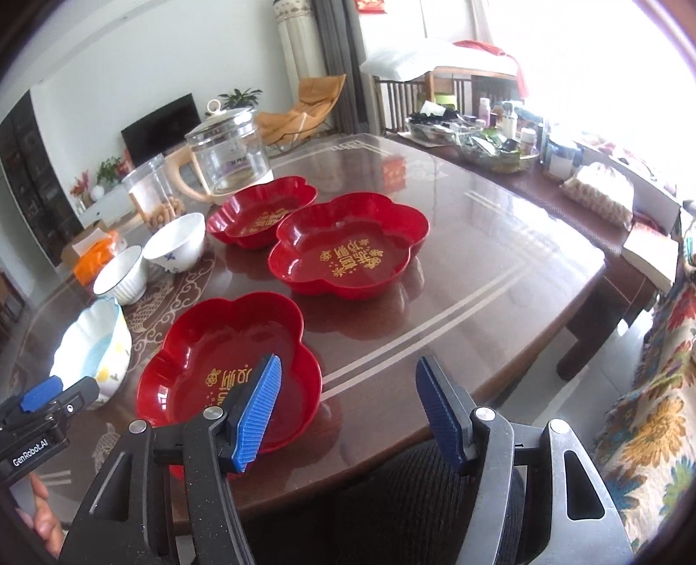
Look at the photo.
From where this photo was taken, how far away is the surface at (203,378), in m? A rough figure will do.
about 0.22 metres
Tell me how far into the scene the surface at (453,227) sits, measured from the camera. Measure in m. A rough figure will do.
about 0.34 metres
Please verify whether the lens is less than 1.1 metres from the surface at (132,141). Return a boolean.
false
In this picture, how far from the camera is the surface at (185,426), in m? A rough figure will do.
about 0.06 metres
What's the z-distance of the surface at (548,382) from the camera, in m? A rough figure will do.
about 0.61 metres
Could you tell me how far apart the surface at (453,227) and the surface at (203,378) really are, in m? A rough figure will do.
about 0.35 metres
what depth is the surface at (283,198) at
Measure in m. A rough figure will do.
about 0.45 metres
